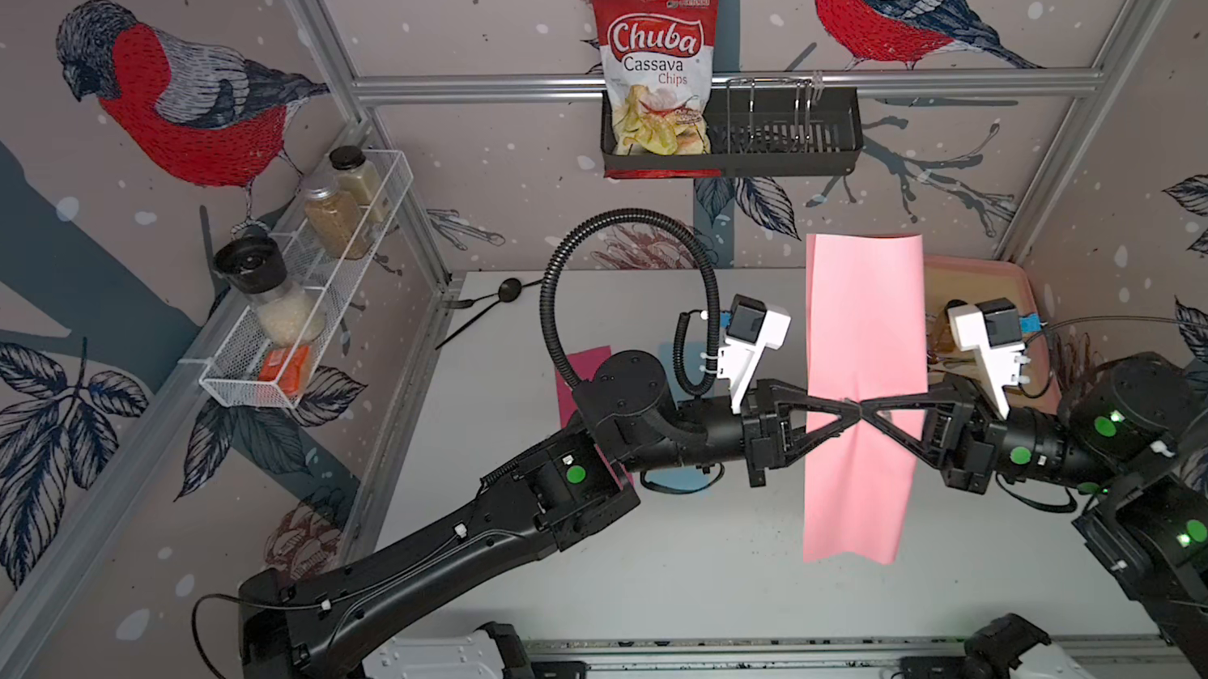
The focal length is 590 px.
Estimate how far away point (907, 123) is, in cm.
105.6
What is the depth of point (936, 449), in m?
0.491
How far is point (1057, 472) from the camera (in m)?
0.469
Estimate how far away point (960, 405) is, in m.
0.475
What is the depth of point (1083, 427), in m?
0.440
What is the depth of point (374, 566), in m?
0.426
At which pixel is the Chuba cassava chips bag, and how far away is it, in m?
(656, 49), 0.832 m
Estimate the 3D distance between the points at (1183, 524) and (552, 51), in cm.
94.3
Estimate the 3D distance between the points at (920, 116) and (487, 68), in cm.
73.8
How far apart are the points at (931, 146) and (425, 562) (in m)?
1.054
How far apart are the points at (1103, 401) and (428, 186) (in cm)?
110.3
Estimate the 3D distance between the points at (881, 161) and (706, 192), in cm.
33.7
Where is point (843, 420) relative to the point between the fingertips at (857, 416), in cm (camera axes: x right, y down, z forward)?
-1.2, 0.3, -0.1
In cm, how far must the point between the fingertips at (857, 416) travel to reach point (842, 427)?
1.6
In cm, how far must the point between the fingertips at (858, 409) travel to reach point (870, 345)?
6.4
